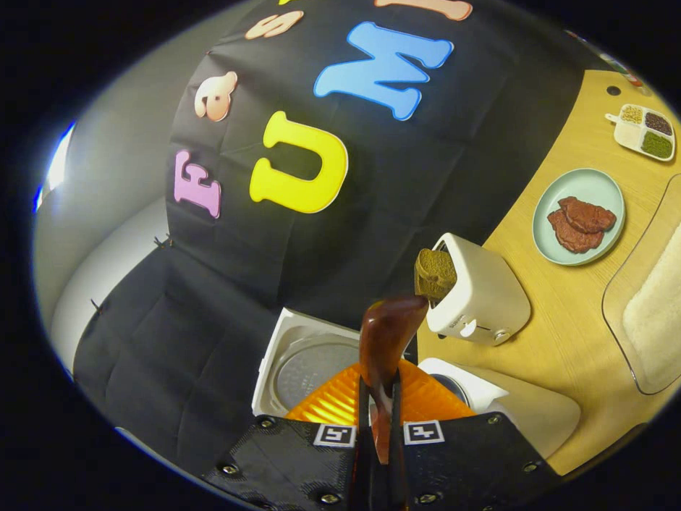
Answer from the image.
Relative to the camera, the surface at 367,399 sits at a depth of 8.6 cm.
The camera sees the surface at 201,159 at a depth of 71.2 cm.
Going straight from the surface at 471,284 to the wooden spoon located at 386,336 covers 26.9 cm.
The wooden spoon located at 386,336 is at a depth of 8.9 cm.
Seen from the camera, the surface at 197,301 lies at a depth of 108.1 cm.
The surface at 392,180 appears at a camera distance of 57.0 cm.
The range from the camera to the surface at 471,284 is 29.7 cm.
